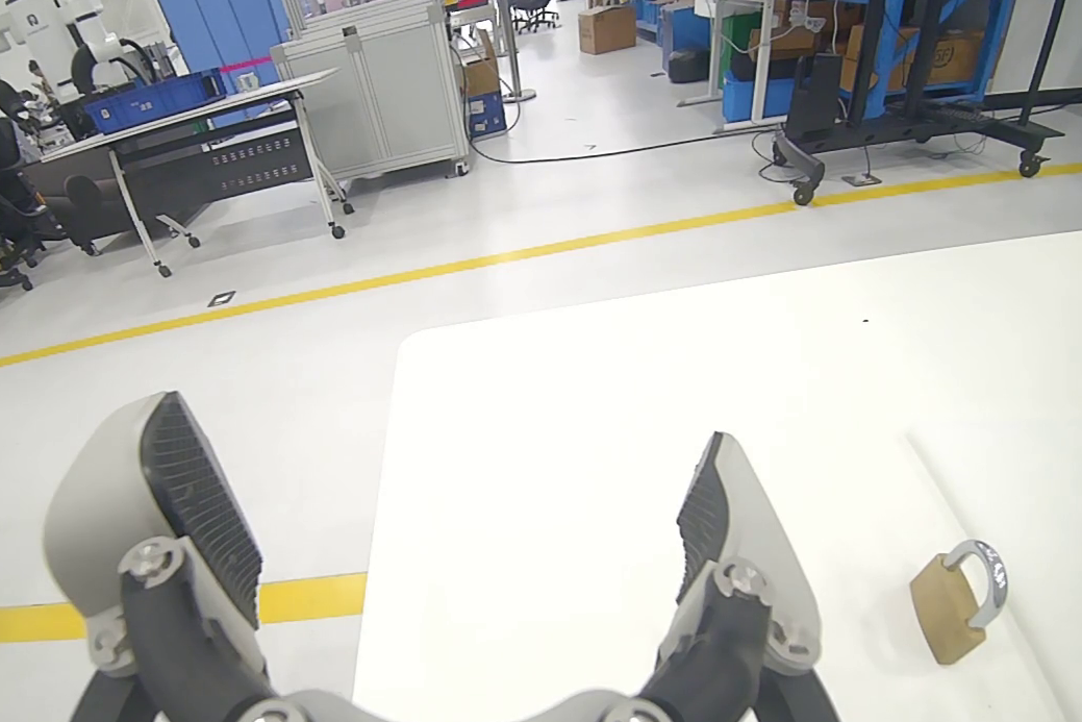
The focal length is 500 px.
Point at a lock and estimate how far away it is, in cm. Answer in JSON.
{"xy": [950, 615], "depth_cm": 22.4}
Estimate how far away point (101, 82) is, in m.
2.772
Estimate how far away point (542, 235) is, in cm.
200.2
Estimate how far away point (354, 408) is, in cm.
146.9
